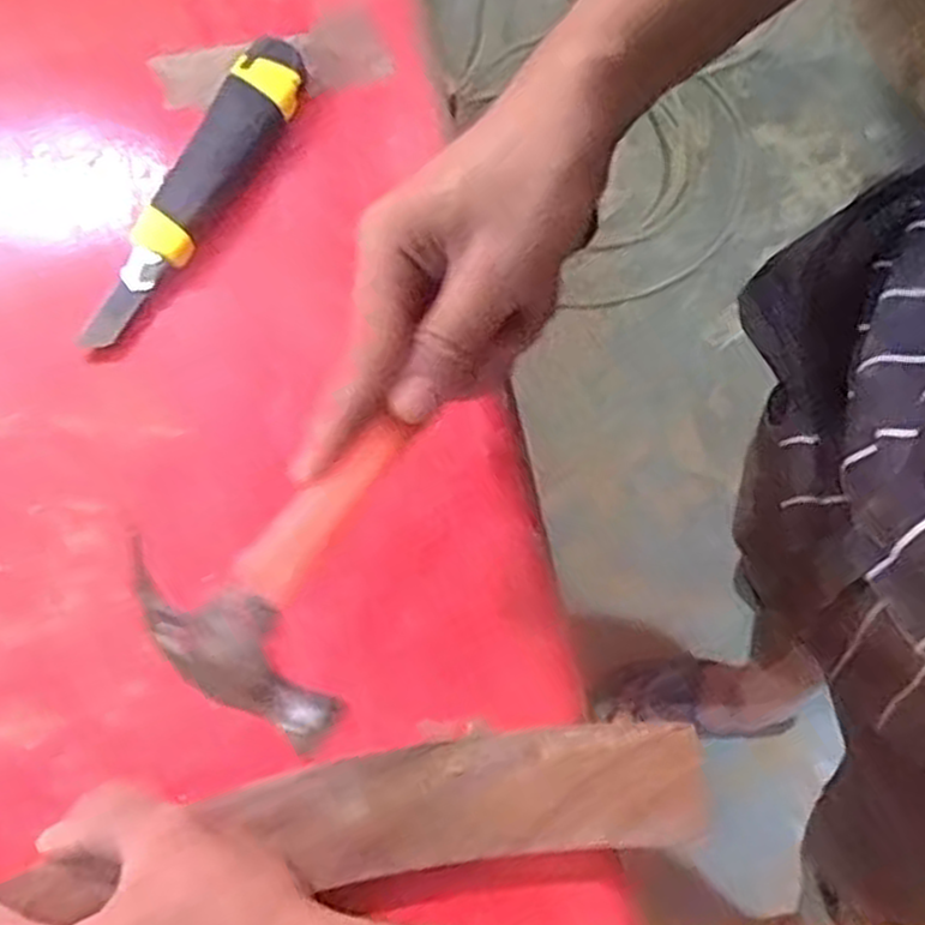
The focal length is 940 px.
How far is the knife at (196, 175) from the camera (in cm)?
47.5
